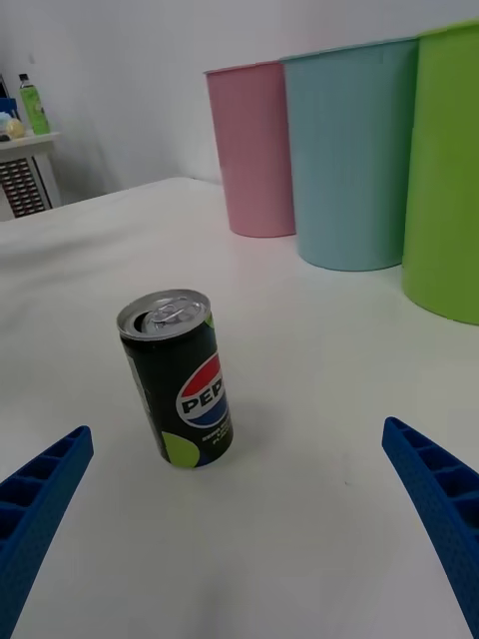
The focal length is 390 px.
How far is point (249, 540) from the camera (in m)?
0.21
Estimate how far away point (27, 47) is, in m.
1.92
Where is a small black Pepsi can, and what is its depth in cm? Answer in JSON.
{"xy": [180, 378], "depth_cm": 21.3}
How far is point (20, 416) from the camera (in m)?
0.31
